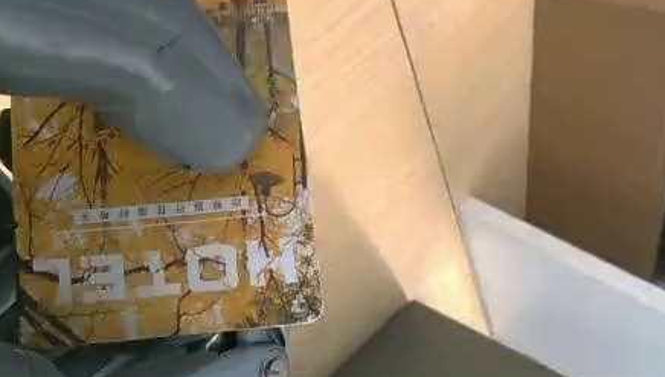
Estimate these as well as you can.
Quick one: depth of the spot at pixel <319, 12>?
14.9 inches
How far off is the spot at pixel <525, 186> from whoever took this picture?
24.0 inches
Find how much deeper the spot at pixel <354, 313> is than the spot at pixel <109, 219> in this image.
16.0 inches
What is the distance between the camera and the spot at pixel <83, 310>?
4.5 inches
